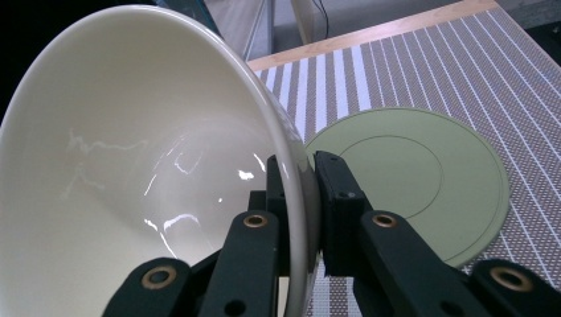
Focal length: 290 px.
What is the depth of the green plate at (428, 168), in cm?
23.3
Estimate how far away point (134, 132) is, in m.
0.177
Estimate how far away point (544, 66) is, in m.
0.248
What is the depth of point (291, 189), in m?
0.073
